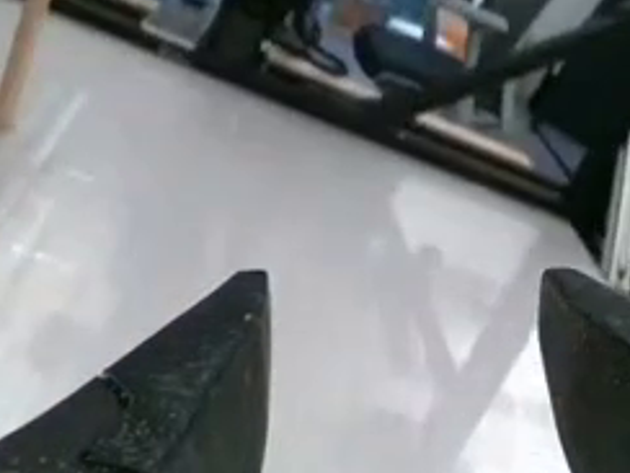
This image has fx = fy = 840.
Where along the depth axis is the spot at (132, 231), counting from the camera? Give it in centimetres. 47.7 cm
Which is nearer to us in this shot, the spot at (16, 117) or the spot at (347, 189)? The spot at (16, 117)
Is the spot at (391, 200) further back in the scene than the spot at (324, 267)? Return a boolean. True
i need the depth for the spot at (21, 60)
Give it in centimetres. 49.9 cm
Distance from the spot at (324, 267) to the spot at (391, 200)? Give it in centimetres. 16.7 cm
